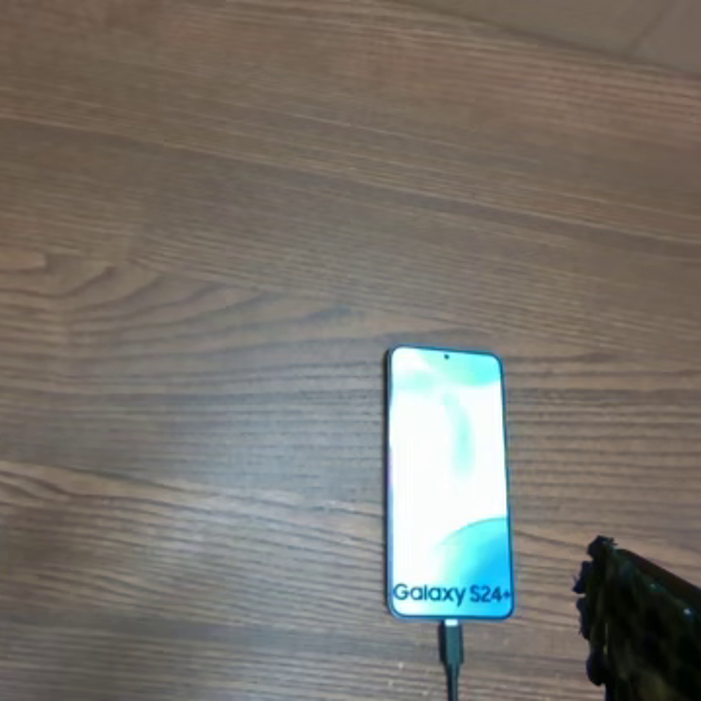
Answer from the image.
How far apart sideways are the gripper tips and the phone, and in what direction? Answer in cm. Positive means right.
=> 9.4
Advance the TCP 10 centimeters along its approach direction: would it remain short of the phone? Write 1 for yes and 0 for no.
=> 1
